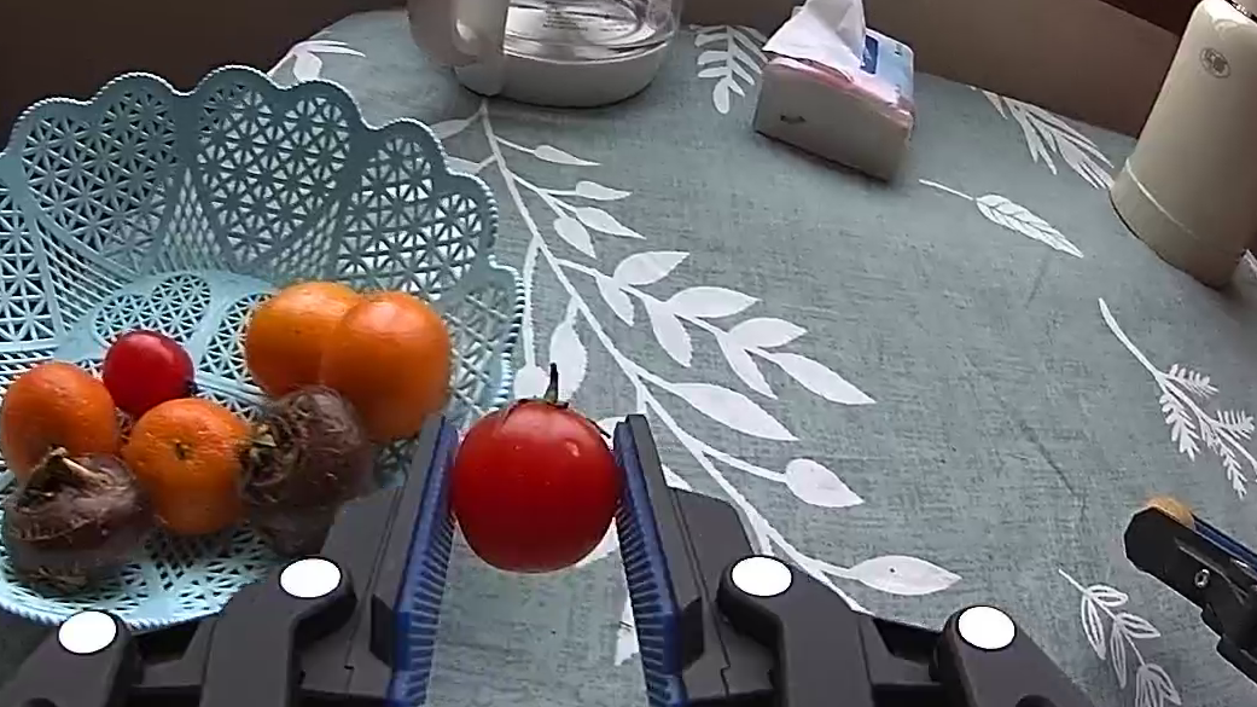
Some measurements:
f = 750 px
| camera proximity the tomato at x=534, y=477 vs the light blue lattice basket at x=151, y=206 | The tomato. |
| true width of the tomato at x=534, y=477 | 2.7 cm. |
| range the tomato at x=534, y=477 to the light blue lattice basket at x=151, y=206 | 22.9 cm. |
